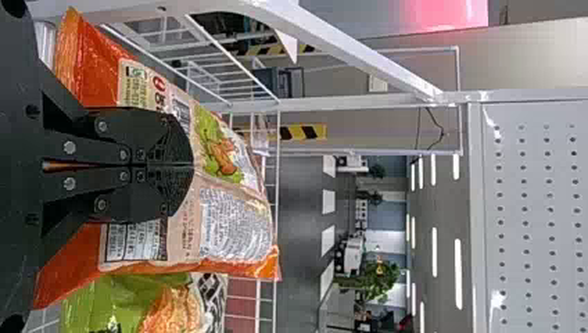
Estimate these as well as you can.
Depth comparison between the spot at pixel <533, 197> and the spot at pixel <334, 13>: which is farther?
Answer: The spot at pixel <334, 13>
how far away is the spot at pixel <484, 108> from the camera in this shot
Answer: 36.6 cm
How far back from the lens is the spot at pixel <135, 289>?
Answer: 24.4 cm
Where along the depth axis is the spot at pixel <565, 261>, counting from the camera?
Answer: 33.2 cm
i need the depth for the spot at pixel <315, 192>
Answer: 613.2 cm
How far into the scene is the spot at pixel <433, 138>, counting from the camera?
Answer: 189.2 cm
